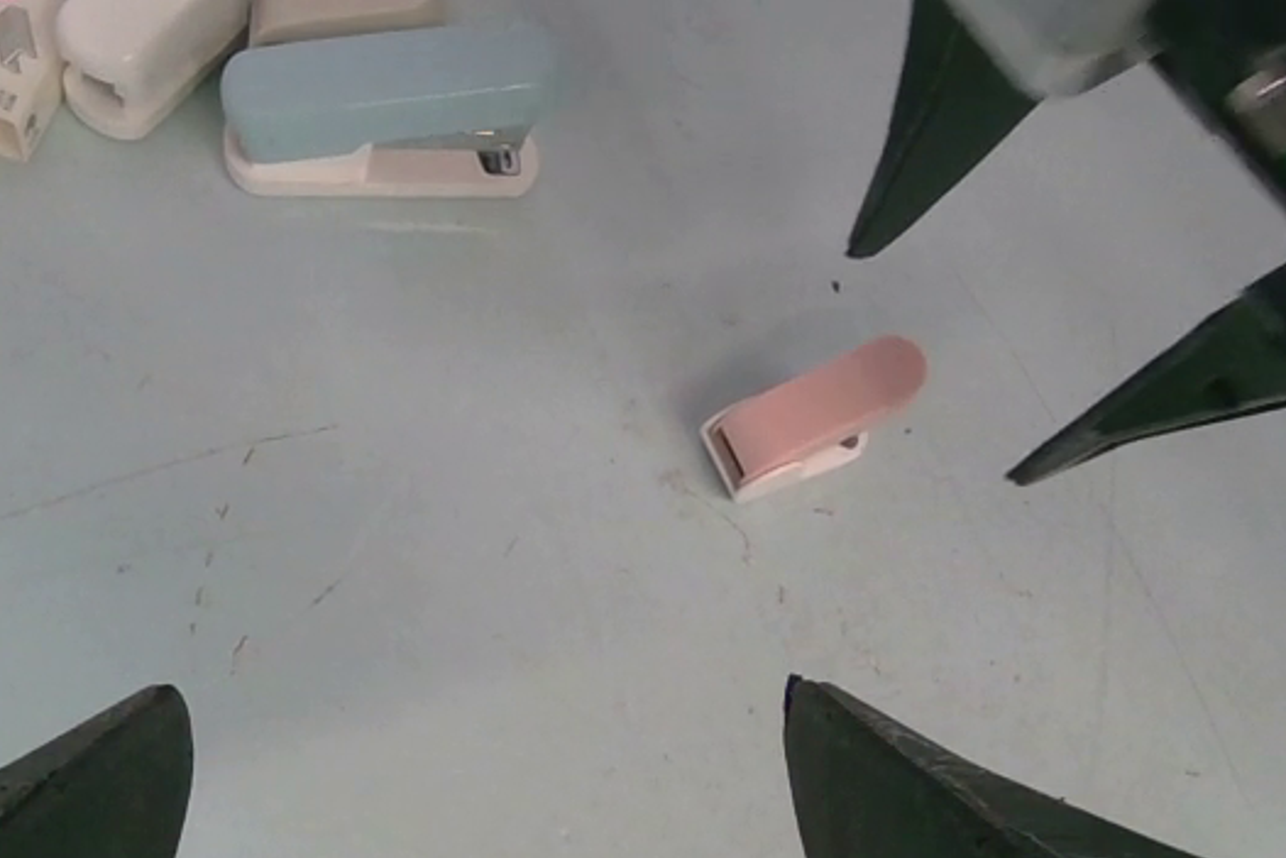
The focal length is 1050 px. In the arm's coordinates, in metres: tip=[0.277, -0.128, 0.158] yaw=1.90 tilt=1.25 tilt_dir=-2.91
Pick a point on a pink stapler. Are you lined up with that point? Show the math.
Pink stapler: pixel (783, 433)
Where the gripper would land if lowered vertically: (345, 835)
Gap right in the image ≈ 0.127 m
Gap up in the image ≈ 0.121 m
Image right, in the arm's axes = (cos(yaw), sin(yaw)) = (cos(1.90), sin(1.90)) = (-0.323, 0.946)
Image up, in the arm's axes = (-sin(yaw), cos(yaw)) = (-0.946, -0.323)
Move = gap right · image right + gap up · image up = 0.127 · (-0.323, 0.946) + 0.121 · (-0.946, -0.323) = (-0.155, 0.081) m
Target = tip + move = (0.277, -0.128) + (-0.155, 0.081) = (0.122, -0.047) m
Distance to move = √((-0.155)² + 0.081²) = 0.175 m
Lined up (within 0.02 m)? 0.175 ≥ 0.02, so no
